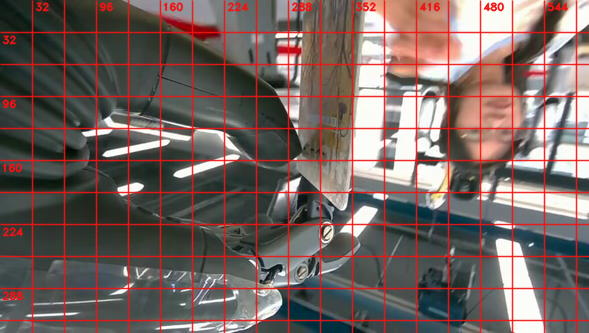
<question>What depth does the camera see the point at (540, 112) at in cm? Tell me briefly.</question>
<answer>About 156.5 centimetres from the camera.</answer>
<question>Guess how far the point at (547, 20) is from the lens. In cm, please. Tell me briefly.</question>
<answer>66.4 centimetres, roughly.</answer>
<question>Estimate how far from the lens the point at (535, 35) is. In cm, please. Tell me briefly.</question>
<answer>68.7 centimetres, roughly.</answer>
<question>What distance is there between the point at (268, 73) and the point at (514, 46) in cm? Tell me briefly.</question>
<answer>Straight line: 73.0 centimetres.</answer>
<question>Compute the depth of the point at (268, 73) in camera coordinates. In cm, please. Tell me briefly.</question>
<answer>Roughly 108.9 centimetres.</answer>
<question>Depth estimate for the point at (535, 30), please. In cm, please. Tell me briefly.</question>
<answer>68.1 centimetres from the camera.</answer>
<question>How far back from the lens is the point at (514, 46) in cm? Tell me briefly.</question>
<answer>The point at (514, 46) sits about 70.3 centimetres away.</answer>
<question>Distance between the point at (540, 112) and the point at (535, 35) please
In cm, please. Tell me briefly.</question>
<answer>About 115.2 centimetres apart.</answer>
